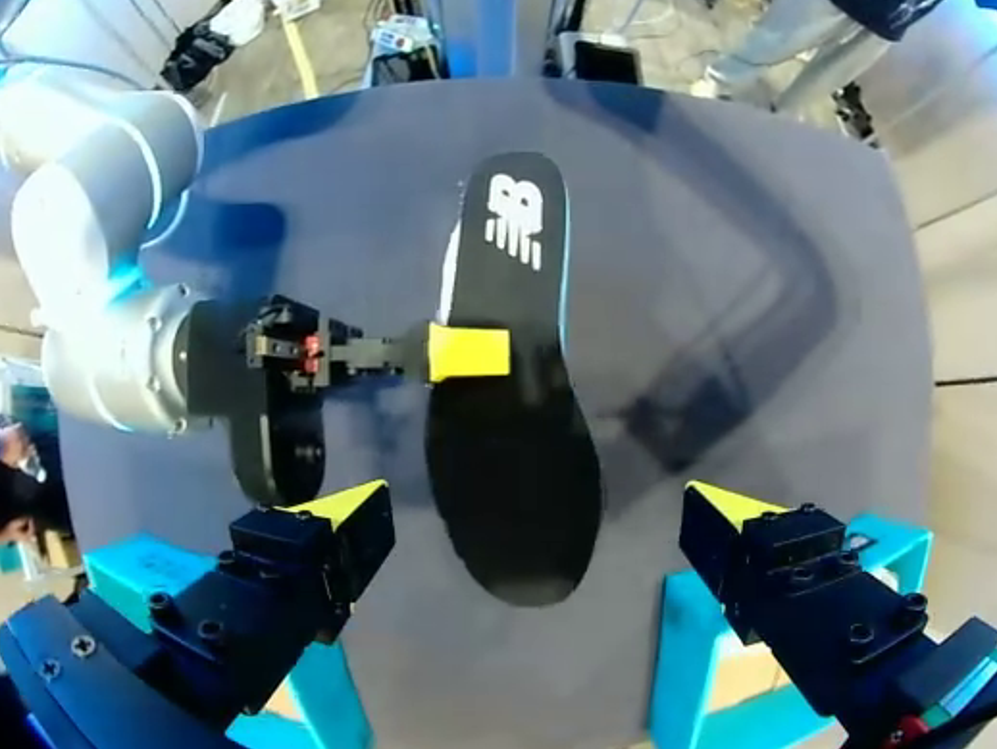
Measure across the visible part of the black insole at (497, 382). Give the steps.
Real size ≈ 6.7 cm
Opposite edges: (433, 390), (566, 375)
Size in pixels = sqrt((566 - 433)^2 + (390 - 375)^2) = 134 px
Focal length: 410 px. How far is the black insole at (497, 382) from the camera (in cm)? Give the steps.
Depth = focal length * real size / size in pixels = 410 * 6.7 / 134 = 20.5 cm
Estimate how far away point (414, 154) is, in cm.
44.6
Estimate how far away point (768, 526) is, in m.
0.064
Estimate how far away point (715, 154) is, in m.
0.485
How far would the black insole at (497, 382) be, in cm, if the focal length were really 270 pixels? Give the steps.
Depth = focal length * real size / size in pixels = 270 * 6.7 / 134 = 13.5 cm
